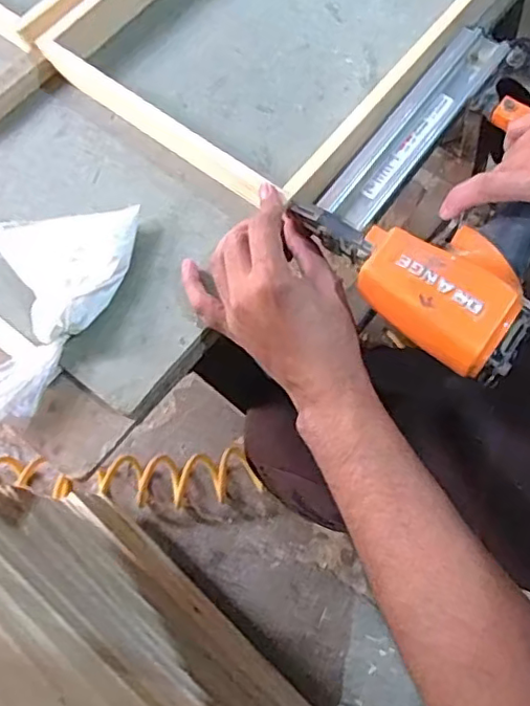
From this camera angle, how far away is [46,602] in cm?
46.7

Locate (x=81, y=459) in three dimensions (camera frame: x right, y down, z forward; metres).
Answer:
(-0.105, 0.063, 0.413)

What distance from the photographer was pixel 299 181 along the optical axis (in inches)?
15.95

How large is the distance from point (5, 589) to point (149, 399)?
0.15 meters

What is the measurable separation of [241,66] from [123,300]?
0.700 ft

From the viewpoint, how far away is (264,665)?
715mm

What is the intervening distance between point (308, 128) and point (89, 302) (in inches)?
7.93

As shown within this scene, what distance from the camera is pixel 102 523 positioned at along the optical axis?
73.4cm

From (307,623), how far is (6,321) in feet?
1.76

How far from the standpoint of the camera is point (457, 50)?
1.358ft

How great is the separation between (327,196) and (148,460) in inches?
22.30

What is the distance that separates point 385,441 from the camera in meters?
0.36

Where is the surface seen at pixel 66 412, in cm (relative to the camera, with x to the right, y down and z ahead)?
(-11.9, 3.5, 42.8)

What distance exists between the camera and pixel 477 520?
1.416 feet

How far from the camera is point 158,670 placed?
19.49 inches

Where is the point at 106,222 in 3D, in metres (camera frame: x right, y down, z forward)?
(-0.100, -0.092, 0.440)

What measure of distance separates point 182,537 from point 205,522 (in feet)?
0.11

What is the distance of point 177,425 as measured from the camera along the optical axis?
2.879 ft
